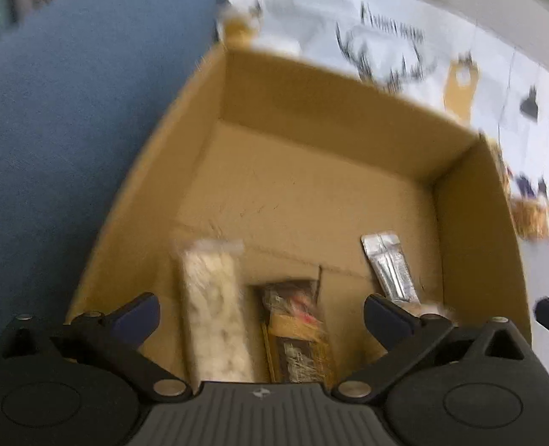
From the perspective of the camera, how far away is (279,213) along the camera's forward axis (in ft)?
0.938

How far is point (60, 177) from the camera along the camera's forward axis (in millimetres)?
156

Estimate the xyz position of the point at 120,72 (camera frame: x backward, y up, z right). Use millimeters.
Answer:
(-203, 117, -119)

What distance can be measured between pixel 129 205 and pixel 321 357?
0.167m

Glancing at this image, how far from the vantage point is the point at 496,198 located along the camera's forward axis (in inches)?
9.16

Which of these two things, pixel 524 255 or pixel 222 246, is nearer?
pixel 222 246

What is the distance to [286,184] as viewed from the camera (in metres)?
0.303

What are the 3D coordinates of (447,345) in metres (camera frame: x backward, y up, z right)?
(-0.079, -0.037, 0.052)

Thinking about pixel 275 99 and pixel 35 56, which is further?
pixel 275 99

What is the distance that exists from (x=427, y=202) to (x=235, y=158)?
219mm

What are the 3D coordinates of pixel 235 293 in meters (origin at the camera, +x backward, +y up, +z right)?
(-0.213, -0.049, -0.027)

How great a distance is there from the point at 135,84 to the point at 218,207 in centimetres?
12.9

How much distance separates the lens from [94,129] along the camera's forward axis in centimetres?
18.0

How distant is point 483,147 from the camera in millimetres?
259

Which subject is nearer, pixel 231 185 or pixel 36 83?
pixel 36 83

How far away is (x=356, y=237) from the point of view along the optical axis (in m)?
0.290

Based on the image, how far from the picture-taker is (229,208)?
0.908 feet

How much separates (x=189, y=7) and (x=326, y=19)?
23.3cm

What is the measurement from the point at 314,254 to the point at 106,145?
0.626ft

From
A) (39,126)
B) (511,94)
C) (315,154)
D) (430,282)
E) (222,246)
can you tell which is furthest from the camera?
(511,94)

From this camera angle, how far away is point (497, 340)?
76mm

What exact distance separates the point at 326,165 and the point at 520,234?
33.8 centimetres

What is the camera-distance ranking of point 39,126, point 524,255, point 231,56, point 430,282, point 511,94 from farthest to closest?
1. point 511,94
2. point 524,255
3. point 430,282
4. point 231,56
5. point 39,126
